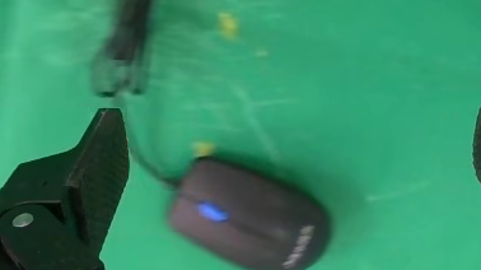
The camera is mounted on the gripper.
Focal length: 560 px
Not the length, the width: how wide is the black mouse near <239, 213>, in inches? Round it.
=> 2
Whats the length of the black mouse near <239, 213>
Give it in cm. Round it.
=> 10
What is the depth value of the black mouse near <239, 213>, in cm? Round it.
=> 33
